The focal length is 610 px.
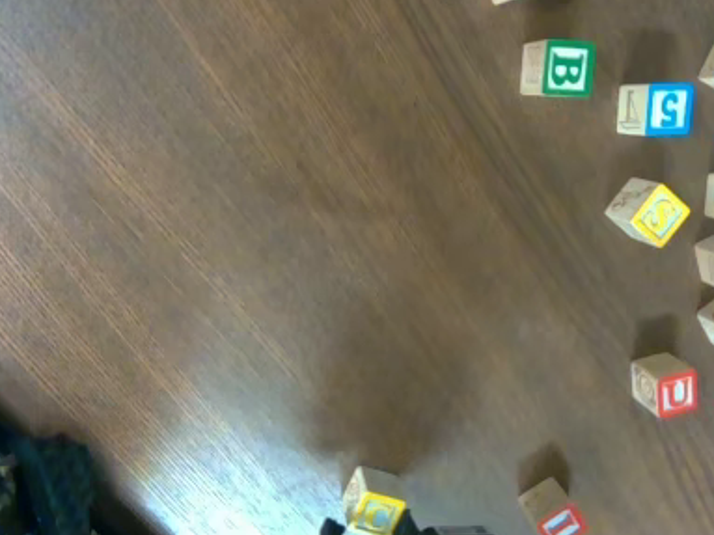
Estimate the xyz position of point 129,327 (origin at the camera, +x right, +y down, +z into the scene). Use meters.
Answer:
(-0.132, 0.034, 0.360)

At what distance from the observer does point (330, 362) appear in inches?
15.19

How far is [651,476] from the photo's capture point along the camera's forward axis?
1.482 ft

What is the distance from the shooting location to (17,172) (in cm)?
32.9

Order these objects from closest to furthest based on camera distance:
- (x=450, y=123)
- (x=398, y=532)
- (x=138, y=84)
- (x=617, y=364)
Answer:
1. (x=138, y=84)
2. (x=450, y=123)
3. (x=398, y=532)
4. (x=617, y=364)

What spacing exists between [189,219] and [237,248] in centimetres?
3.2

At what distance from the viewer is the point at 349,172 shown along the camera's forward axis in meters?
0.356

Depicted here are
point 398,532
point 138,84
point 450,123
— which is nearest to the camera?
point 138,84

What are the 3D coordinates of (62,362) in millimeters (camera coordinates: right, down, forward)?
(-170, 55, 360)

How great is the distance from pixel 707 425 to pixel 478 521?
0.190m

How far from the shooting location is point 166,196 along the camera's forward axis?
0.343 meters

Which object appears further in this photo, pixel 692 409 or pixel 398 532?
pixel 692 409

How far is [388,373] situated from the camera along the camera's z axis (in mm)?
394

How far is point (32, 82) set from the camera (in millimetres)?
318

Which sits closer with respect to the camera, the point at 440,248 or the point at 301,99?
the point at 301,99

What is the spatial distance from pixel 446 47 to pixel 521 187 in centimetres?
9.7

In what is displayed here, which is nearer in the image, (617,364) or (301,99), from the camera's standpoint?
(301,99)

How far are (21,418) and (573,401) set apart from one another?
0.353 metres

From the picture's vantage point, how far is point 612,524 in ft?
1.503

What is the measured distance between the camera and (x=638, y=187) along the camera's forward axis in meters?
0.371

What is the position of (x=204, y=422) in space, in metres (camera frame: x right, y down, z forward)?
(-0.094, 0.096, 0.383)

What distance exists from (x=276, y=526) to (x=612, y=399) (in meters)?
0.250

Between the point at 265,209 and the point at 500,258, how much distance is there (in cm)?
15.0
